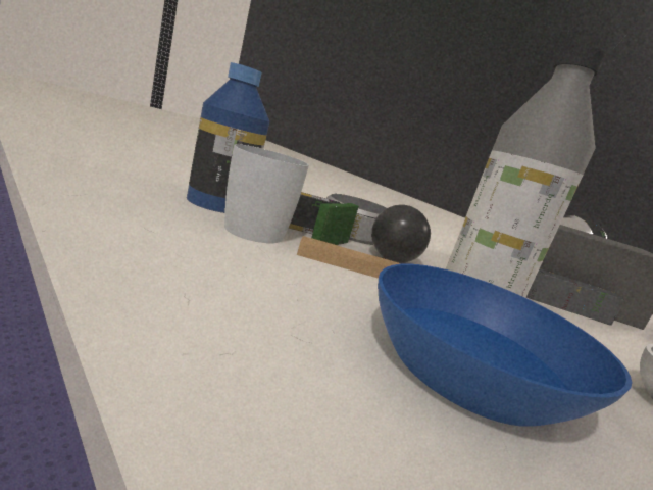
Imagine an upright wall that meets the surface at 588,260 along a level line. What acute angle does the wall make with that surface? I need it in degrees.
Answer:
0
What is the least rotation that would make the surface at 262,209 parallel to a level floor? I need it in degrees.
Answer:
84
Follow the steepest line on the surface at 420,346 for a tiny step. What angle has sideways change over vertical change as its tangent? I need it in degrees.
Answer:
24
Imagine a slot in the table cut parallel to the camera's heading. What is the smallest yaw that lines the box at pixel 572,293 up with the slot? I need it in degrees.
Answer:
82
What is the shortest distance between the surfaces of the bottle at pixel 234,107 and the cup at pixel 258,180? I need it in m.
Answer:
0.016
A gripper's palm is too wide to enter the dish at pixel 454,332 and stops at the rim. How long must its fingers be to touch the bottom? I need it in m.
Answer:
0.026
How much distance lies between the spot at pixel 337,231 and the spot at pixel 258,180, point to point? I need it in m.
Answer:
0.100
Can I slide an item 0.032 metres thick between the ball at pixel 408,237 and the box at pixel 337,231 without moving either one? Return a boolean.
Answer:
false
